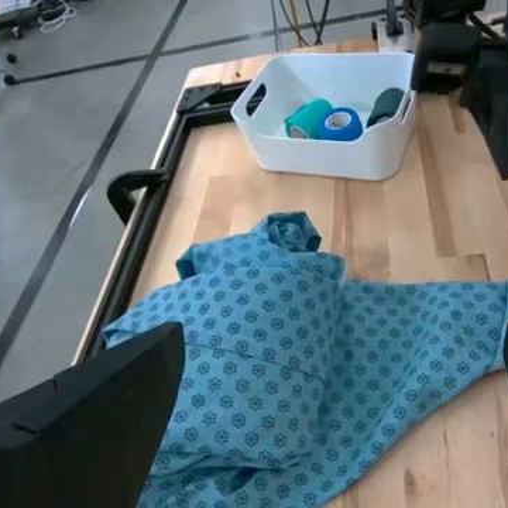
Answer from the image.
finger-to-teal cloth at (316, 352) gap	23 centimetres
